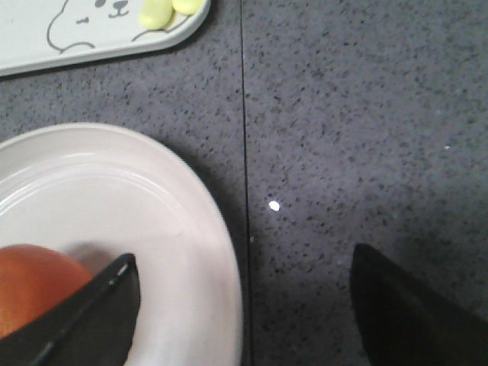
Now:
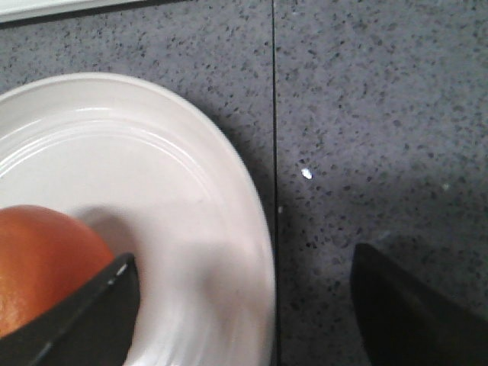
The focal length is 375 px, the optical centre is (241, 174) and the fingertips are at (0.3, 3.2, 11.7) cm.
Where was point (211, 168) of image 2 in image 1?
[187, 204]
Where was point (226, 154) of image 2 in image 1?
[197, 189]
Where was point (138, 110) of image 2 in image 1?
[122, 154]
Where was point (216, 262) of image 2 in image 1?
[194, 289]
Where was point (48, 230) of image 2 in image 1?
[41, 265]
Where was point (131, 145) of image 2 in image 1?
[116, 185]
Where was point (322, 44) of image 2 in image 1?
[285, 91]
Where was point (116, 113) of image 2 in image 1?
[102, 157]
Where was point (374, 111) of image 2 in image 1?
[331, 149]
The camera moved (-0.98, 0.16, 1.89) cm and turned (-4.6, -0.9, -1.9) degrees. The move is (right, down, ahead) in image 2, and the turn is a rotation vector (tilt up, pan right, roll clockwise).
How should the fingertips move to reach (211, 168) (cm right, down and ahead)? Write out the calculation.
Same point in image 1: (187, 204)
Lens distortion: small
With the camera's turn undone = (187, 204) rotated by (4.6, 0.9, 1.9) degrees = (193, 172)
Disparity in x = 193 − 211 = -18 px
Pixels from centre = 193 − 241 = -48 px
Depth = (focal length × move right − pixels from centre × move ahead) ÷ disparity = (375 × (-0.98) − (-48) × 1.89) ÷ (-18) = (-367.5 − (-90.72)) ÷ (-18) = -276.78 ÷ (-18) = 15.4 cm
Right of the camera = (x − centre x) × depth ÷ focal length = (211 − 241) × 15.4 ÷ 375 = -1.2 cm
Down from the camera = (y − centre y) × depth ÷ focal length = (168 − 174) × 15.4 ÷ 375 = -0.2 cm
Offset = (right, down, depth) − fingertips = (-1.2, -0.2, 15.4) − (0.3, 3.2, 11.7) = (-1.5, -3.4, 3.7) cm
Would the fingertips close on that exact spot? no
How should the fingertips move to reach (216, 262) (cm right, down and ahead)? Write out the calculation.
Same point in image 1: (194, 289)
Lens distortion: small
With the camera's turn undone = (194, 289) rotated by (4.6, 0.9, 1.9) degrees = (198, 255)
Disparity in x = 198 − 216 = -18 px
Pixels from centre = 198 − 241 = -43 px
Depth = (focal length × move right − pixels from centre × move ahead) ÷ disparity = (375 × (-0.98) − (-43) × 1.89) ÷ (-18) = (-367.5 − (-81.27)) ÷ (-18) = -286.23 ÷ (-18) = 15.9 cm
Right of the camera = (x − centre x) × depth ÷ focal length = (216 − 241) × 15.9 ÷ 375 = -1.1 cm
Down from the camera = (y − centre y) × depth ÷ focal length = (262 − 174) × 15.9 ÷ 375 = 3.7 cm
Offset = (right, down, depth) − fingertips = (-1.1, 3.7, 15.9) − (0.3, 3.2, 11.7) = (-1.4, 0.5, 4.2) cm
Would the fingertips close on that exact spot? no
